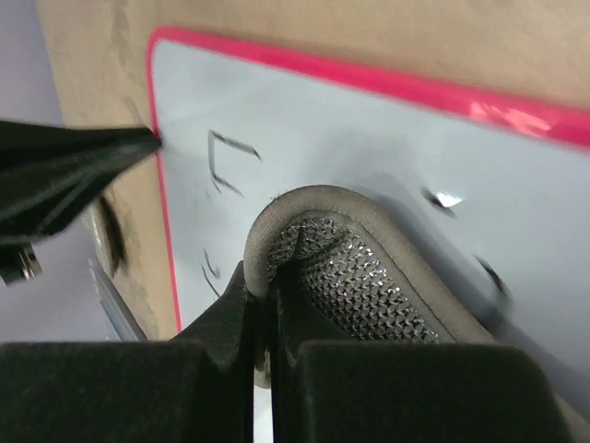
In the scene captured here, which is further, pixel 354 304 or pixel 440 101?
pixel 354 304

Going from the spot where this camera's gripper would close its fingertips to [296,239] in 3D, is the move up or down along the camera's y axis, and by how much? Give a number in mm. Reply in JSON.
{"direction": "up", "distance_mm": 23}

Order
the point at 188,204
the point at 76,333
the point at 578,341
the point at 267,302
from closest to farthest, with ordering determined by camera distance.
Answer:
1. the point at 578,341
2. the point at 267,302
3. the point at 188,204
4. the point at 76,333

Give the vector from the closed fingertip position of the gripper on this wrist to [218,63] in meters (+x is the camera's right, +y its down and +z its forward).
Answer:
(-0.018, -0.090, 0.008)

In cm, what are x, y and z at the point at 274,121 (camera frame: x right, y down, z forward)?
(-0.7, -3.4, 13.6)

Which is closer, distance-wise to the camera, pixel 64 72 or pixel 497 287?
pixel 497 287

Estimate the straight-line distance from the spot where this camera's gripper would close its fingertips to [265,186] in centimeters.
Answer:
4.1

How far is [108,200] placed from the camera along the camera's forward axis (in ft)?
1.275

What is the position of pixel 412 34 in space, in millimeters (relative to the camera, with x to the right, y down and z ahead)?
(26, -42, 91)

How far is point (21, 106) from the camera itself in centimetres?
46.8

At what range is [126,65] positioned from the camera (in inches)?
9.58

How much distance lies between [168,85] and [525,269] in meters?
0.177

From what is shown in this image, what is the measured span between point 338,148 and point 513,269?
0.177 ft

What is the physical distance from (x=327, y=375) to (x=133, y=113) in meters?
0.264

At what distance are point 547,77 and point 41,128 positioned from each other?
0.190 metres

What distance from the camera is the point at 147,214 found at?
29.2 cm

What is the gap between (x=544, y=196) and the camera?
77 mm

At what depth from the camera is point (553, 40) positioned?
7.1 cm

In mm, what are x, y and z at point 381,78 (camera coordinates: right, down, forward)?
(21, -35, 99)

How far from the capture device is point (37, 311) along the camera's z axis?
0.577 metres

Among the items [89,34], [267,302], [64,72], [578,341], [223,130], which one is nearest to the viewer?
[578,341]

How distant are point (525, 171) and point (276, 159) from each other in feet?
0.263

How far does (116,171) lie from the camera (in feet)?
0.699

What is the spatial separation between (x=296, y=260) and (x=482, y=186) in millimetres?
55

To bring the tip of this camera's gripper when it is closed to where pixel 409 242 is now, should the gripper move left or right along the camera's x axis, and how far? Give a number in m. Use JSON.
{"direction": "right", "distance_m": 0.040}

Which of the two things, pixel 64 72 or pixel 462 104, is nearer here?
pixel 462 104

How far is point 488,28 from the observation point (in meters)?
0.079
